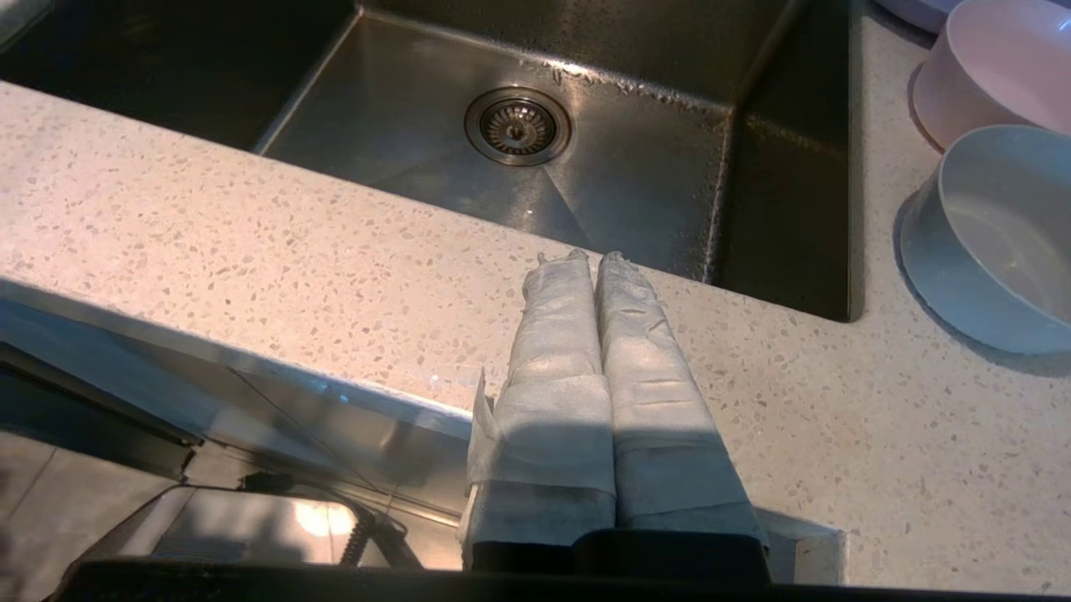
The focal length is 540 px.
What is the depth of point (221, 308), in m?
0.240
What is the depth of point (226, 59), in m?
0.482
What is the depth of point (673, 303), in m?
0.272
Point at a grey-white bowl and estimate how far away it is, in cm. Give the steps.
Location: (987, 218)
Endpoints: (984, 128), (984, 343)
Span in the image = 343 - 128 = 215 px
Real span ≈ 11.3 cm
Distance = focal length × real span / span in the image = 540 × 11.3 / 215 = 28.4 cm
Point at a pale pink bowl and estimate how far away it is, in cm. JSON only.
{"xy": [998, 30], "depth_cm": 34.7}
